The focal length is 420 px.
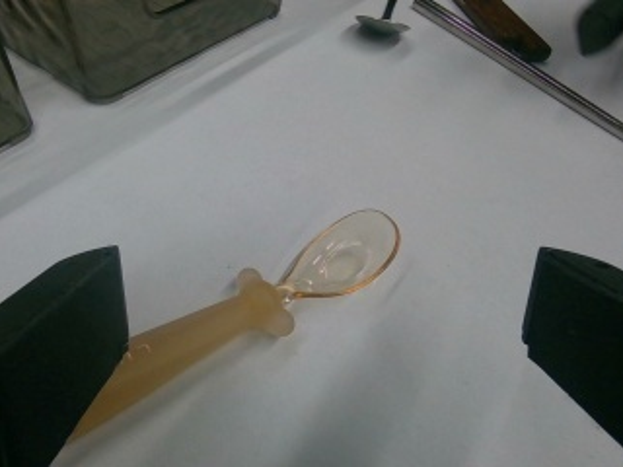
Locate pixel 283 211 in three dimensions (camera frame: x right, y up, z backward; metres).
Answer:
(-0.012, 0.009, -0.177)

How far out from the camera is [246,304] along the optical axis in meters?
0.14

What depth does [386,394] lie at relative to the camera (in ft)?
0.45

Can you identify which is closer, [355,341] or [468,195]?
[355,341]

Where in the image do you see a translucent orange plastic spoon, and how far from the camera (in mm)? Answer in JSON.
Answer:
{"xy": [341, 257], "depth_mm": 168}

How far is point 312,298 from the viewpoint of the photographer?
0.507 feet

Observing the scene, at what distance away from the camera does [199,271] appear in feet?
0.50

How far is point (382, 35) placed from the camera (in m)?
0.29

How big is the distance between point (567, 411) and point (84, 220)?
18.5cm

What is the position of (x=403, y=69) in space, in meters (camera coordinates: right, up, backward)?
(0.057, 0.102, -0.264)

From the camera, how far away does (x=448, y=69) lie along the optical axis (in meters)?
0.27

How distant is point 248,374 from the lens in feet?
0.44

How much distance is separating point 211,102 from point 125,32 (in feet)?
0.16

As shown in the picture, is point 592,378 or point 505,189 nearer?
point 592,378

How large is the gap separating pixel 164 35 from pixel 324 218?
12.3cm

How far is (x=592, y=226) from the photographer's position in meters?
0.21

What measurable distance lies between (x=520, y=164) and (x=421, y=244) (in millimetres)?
88

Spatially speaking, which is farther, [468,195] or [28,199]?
[468,195]
